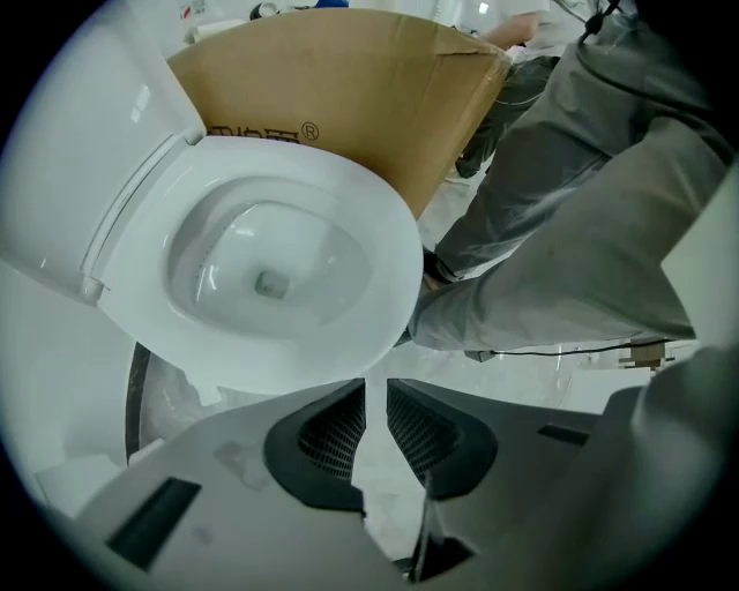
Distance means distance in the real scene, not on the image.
* **Distance (the spot at pixel x=382, y=163, the spot at pixel x=516, y=179):** 24.4 cm.
* **closer one (the spot at pixel x=491, y=242, the spot at pixel x=516, y=179):** The spot at pixel x=516, y=179.
* **distance the spot at pixel x=490, y=212 to the spot at pixel x=485, y=240:** 6.3 cm.
* **distance the spot at pixel x=388, y=134 to the spot at pixel x=522, y=375:** 108.8 cm.
* **the spot at pixel x=485, y=240 compared to the spot at pixel x=522, y=375, nearer:** The spot at pixel x=485, y=240.
* **the spot at pixel x=382, y=163 camera depth:** 25.6 cm.
